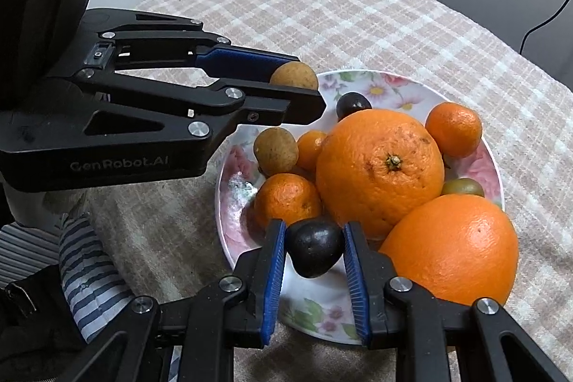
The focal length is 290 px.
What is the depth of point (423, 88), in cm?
19.7
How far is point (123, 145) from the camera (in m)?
0.07
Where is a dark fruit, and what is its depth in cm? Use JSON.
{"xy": [313, 241], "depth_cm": 10.9}
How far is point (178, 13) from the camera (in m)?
0.33
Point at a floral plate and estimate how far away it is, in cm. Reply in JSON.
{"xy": [313, 306], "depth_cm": 14.1}
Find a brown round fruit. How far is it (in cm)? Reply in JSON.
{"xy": [276, 152], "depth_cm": 17.1}
